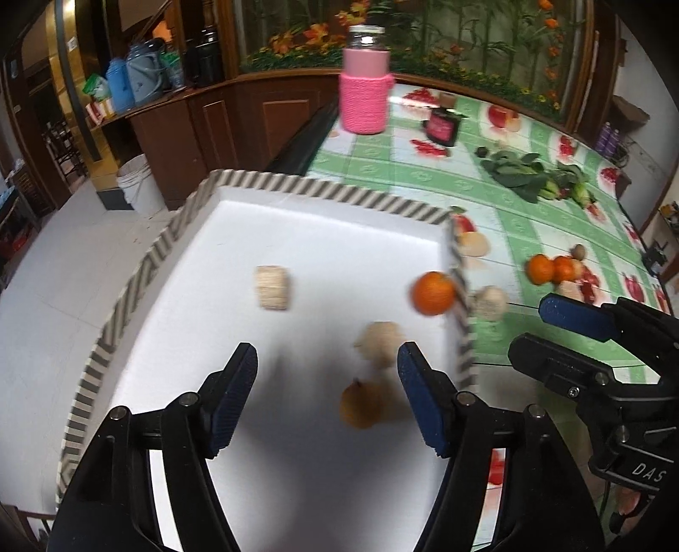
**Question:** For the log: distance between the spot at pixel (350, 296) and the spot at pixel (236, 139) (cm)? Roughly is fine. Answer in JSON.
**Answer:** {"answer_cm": 135}

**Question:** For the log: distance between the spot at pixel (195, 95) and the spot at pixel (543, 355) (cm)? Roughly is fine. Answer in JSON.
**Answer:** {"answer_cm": 138}

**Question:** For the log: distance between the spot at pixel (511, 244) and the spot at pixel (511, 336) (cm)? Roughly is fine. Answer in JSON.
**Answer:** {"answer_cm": 11}

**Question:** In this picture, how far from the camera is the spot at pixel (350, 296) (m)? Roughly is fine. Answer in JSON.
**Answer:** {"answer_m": 0.19}

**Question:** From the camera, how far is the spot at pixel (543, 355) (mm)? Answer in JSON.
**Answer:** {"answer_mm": 77}

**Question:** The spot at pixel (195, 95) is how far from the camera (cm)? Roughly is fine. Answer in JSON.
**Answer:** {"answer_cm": 88}

